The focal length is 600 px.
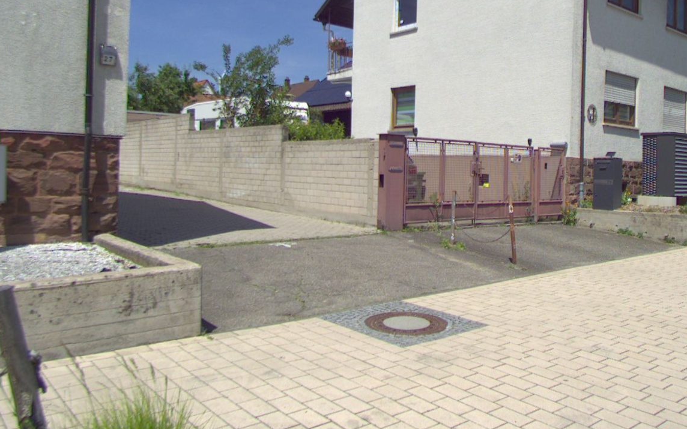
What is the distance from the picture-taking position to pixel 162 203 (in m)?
14.4

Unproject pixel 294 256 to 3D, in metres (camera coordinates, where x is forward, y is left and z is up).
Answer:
(8.07, 0.64, -0.53)

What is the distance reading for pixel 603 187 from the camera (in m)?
12.9

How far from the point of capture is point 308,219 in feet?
38.5

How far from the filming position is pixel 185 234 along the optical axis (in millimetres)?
9127

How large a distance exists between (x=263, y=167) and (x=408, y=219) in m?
4.52

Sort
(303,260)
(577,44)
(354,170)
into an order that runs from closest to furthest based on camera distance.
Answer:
(303,260)
(354,170)
(577,44)

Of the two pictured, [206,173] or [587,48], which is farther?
[206,173]

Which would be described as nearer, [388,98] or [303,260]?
[303,260]

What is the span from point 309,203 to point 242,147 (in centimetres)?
318

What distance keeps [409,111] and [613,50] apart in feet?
20.3

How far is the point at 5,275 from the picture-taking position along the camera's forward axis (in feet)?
16.8

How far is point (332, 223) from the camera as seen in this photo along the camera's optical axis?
36.2 feet

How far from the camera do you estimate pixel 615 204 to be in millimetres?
12683

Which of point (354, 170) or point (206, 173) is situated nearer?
point (354, 170)

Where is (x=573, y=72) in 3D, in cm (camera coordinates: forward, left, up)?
(1330, -533, 317)

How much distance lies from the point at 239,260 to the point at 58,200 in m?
2.14

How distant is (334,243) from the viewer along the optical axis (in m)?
8.94

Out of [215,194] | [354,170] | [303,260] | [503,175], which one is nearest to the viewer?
[303,260]

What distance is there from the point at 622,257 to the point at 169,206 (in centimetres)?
947

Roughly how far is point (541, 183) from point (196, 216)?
25.9 ft

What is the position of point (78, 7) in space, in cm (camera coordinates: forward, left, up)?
(702, 305, 232)

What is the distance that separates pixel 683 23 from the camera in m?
17.5
